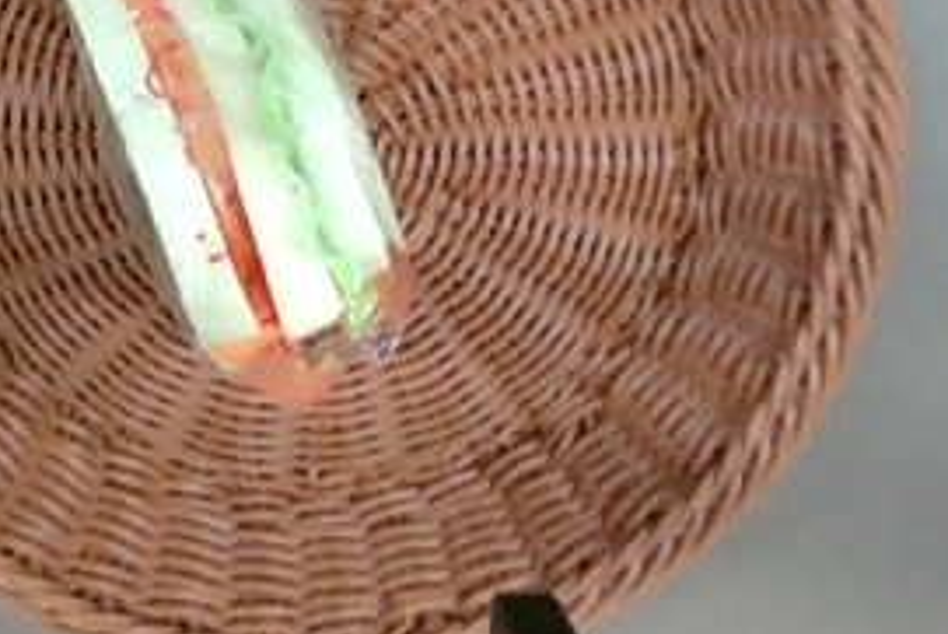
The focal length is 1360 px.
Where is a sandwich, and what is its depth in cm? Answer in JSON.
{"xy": [239, 131], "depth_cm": 29.0}
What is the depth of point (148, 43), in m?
0.31
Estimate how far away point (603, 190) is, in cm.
38.0
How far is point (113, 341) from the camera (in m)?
0.40
